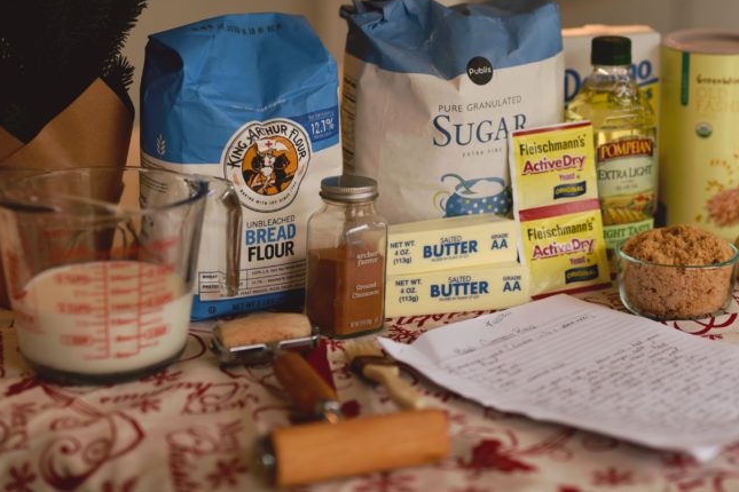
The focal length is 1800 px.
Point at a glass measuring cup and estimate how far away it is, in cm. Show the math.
Location: (102, 263)
Opposite edges: (32, 364), (171, 172)
Size in the image = √((171 − 32)² + (364 − 172)²) = 237 px
Real size ≈ 16.8 cm
Distance from the camera = focal length × real size / size in the image = 1800 × 16.8 / 237 = 127.6 cm
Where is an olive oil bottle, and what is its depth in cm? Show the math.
Location: (619, 141)
Opposite edges: (607, 36), (614, 264)
Size in the image = √((614 − 607)² + (264 − 36)²) = 228 px
Real size ≈ 19.5 cm
Distance from the camera = focal length × real size / size in the image = 1800 × 19.5 / 228 = 153.9 cm
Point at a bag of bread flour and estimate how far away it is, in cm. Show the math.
Location: (245, 143)
Opposite edges: (232, 16), (262, 307)
Size in the image = √((262 − 232)² + (307 − 16)²) = 293 px
Real size ≈ 22.6 cm
Distance from the camera = focal length × real size / size in the image = 1800 × 22.6 / 293 = 138.8 cm
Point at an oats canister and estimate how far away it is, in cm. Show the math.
Location: (714, 131)
Opposite edges: (712, 229), (718, 32)
Size in the image = √((718 − 712)² + (229 − 32)²) = 197 px
Real size ≈ 17.0 cm
Distance from the camera = focal length × real size / size in the image = 1800 × 17.0 / 197 = 155.3 cm
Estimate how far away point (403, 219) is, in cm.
146.3
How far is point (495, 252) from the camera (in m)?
1.445
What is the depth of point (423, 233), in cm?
142.2
